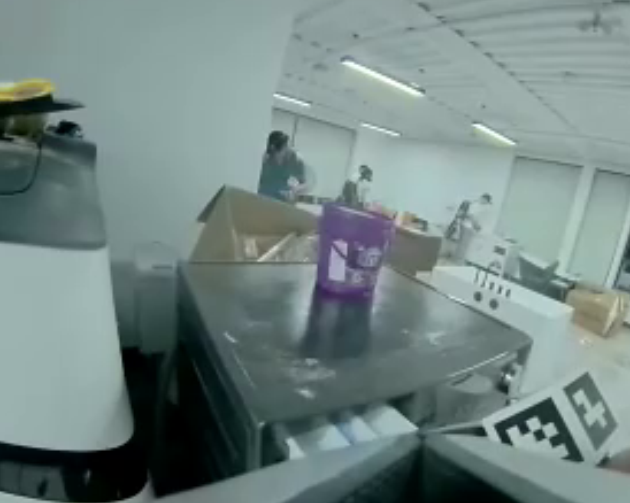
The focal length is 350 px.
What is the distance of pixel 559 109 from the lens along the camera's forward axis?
3.37 metres

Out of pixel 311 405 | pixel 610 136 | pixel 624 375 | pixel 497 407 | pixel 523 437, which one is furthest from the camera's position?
pixel 610 136

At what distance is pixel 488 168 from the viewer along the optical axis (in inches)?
166.43

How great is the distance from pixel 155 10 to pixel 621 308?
548.5 cm

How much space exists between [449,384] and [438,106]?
4.82 metres

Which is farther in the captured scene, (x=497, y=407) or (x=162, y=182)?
(x=162, y=182)

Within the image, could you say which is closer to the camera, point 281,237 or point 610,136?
point 281,237

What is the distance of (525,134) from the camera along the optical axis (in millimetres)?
3954

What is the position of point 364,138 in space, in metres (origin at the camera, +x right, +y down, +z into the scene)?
(0.715, -1.758, 5.248)

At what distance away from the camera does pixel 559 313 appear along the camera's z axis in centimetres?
245.3

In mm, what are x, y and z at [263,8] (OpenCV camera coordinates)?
(-314, -1202, 1585)

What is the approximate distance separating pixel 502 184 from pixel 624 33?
8.676 feet

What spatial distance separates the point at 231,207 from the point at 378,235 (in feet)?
2.62

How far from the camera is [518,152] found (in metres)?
4.28

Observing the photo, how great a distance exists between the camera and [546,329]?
2354 mm

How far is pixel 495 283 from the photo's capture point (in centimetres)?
311.5

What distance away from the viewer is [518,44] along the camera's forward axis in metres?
2.50

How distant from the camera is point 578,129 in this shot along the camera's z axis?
3.62 metres

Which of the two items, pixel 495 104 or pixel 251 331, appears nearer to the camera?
pixel 251 331

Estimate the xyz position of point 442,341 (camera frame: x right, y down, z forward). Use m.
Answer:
(0.218, 0.160, 0.567)

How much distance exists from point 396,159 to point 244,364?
4.93 metres

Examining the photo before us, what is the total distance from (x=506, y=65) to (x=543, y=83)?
0.49 m

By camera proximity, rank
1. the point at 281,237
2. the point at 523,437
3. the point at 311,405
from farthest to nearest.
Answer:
the point at 281,237, the point at 311,405, the point at 523,437
